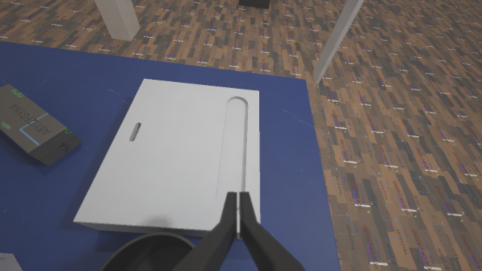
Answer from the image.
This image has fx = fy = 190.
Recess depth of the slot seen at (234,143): 4 millimetres
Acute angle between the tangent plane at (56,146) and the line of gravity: 0°
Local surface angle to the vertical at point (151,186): 90°
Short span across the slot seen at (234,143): 26 millimetres
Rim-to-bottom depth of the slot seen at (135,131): 7 millimetres
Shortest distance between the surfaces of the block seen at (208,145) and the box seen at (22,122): 60 millimetres
